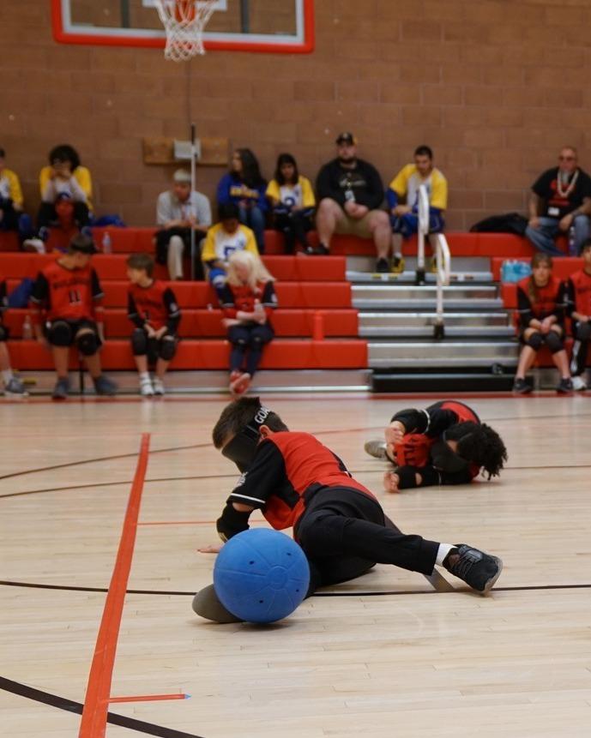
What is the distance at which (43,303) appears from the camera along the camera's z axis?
10.5 metres

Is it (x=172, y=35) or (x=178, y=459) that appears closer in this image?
(x=178, y=459)

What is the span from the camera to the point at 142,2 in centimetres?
1161

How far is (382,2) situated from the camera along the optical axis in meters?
13.5

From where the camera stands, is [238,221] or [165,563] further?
[238,221]

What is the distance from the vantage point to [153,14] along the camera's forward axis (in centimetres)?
1175

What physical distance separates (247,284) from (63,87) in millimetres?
4256

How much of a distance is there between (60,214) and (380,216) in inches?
158

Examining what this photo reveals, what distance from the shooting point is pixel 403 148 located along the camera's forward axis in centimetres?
1369

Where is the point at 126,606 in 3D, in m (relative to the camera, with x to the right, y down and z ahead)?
(-0.57, 0.80, 3.26)

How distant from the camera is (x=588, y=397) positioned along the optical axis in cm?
1011

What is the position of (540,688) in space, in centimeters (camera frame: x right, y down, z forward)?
(63, 82, 248)

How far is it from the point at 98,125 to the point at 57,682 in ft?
37.2

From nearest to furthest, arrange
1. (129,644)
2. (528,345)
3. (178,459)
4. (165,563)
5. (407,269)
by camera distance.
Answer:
(129,644), (165,563), (178,459), (528,345), (407,269)

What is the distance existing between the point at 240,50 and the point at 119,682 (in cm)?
1053

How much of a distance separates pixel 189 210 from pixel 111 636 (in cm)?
980

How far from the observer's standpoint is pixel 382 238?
1243 cm

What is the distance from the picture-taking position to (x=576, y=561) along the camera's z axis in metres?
3.76

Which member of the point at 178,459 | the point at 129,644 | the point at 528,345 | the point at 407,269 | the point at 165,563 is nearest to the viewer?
the point at 129,644

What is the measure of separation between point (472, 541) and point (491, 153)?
10669 mm

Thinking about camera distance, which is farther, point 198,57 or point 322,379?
point 198,57

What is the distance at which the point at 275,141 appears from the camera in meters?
13.4

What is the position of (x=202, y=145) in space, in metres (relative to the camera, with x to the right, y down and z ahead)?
(-1.27, -3.04, 13.22)
